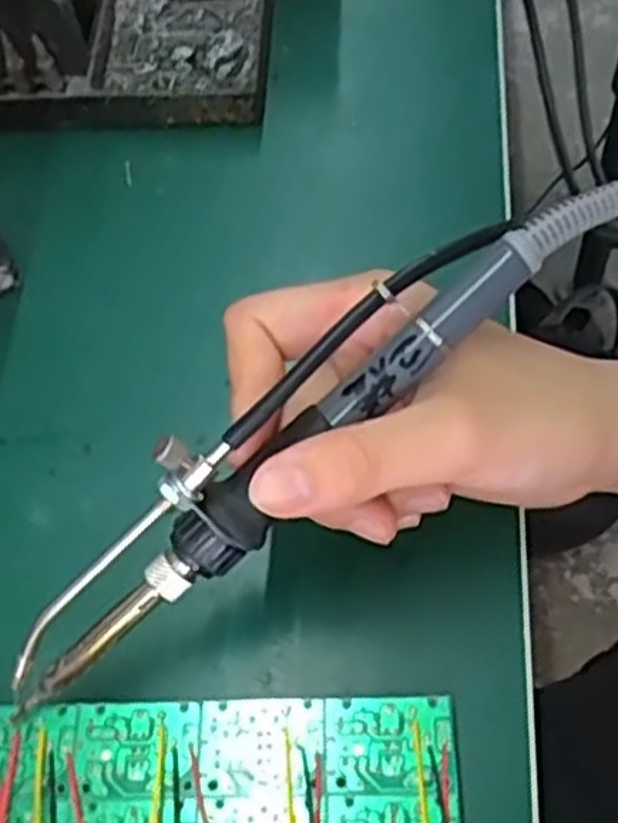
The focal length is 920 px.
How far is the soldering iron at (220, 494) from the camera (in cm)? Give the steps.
Edge pixels: (14, 703), (611, 182)
Actual span across the view ≈ 20.5 cm
Span in pixels = sqrt((611 - 14)^2 + (703 - 182)^2) = 792 px
Distance from the camera = focal length * actual span / span in pixels = 920 * 20.5 / 792 = 23.8 cm
